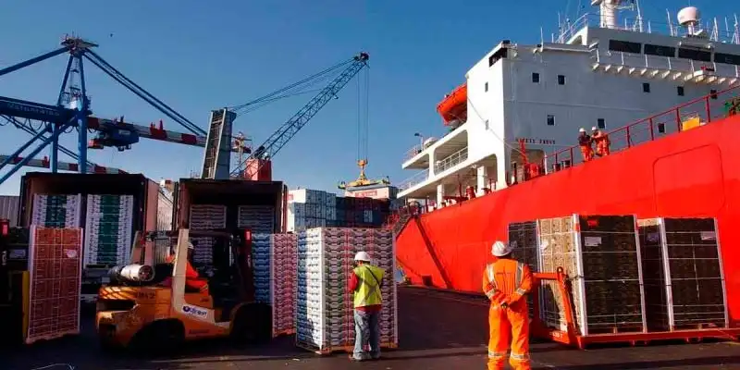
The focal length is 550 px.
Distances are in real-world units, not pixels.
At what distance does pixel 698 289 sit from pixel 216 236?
789 centimetres

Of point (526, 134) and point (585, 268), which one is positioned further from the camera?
point (526, 134)

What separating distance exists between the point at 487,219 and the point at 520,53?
6799mm

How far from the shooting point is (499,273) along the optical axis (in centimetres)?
643

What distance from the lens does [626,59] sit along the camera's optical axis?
2214 cm

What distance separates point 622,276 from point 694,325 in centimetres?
144

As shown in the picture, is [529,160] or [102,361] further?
[529,160]

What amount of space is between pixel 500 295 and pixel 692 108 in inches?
783

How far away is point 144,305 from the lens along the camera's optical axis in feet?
26.4

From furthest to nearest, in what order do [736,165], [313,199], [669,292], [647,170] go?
[313,199] → [647,170] → [736,165] → [669,292]

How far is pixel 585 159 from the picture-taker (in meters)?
15.8

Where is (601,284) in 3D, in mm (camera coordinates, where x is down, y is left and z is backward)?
(1557, -3627, -8625)

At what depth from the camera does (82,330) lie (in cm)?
1110

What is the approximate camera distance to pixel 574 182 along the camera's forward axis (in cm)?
1547

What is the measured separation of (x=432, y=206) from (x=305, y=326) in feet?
77.4

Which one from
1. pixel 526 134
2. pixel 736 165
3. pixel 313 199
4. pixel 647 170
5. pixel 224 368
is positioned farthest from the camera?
pixel 313 199

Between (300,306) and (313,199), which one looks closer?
(300,306)

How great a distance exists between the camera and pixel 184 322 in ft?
27.2

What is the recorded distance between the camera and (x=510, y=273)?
6391 millimetres

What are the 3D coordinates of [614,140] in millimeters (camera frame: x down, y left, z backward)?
(-1693, -9235, -20797)

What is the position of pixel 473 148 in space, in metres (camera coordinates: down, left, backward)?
(-1.61, -4.53, -24.22)

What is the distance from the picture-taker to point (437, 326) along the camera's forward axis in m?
11.4

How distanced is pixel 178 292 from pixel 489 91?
17123 millimetres
